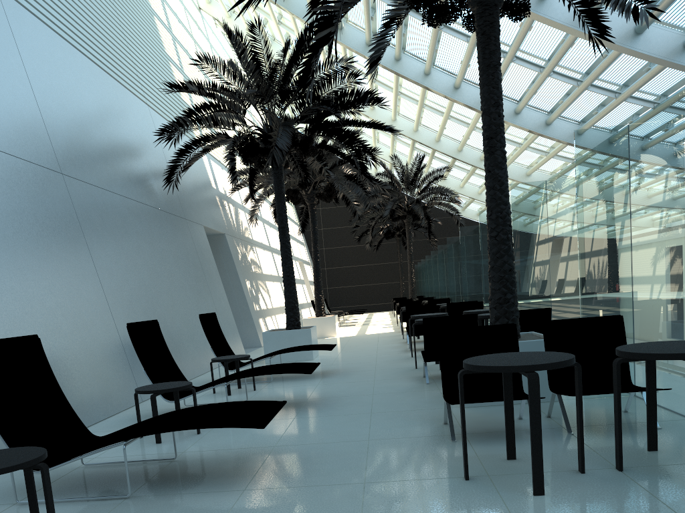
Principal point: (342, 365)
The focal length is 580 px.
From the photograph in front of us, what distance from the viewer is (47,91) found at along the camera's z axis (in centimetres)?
819

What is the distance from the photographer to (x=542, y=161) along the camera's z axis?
2078cm

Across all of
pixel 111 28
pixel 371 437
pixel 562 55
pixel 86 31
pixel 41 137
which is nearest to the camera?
pixel 371 437

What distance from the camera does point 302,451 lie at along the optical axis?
4.86 m

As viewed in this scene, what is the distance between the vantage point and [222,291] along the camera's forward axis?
14027mm

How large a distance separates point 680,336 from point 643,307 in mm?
718

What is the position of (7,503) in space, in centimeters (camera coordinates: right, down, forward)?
(-237, 98, 413)

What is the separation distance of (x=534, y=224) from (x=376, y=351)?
4.82m

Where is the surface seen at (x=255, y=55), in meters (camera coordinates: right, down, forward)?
(-1.60, -5.74, 10.78)

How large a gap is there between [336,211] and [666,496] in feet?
113

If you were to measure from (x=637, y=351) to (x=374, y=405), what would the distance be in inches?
132

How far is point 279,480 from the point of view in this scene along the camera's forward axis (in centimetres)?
412

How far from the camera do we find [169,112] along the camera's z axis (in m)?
14.2

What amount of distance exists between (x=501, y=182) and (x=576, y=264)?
1.85 meters

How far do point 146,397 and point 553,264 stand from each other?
614 cm

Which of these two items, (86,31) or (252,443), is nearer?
(252,443)

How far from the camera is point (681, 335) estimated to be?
4864 mm

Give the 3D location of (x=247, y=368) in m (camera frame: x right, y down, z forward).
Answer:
(-1.86, 0.07, 11.36)

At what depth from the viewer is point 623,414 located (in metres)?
5.18

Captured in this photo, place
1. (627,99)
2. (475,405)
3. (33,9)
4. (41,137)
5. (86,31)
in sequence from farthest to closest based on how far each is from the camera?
(627,99) > (86,31) > (33,9) > (41,137) > (475,405)

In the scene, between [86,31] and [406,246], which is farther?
[406,246]

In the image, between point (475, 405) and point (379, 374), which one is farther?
point (379, 374)

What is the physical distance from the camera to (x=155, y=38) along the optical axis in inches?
589
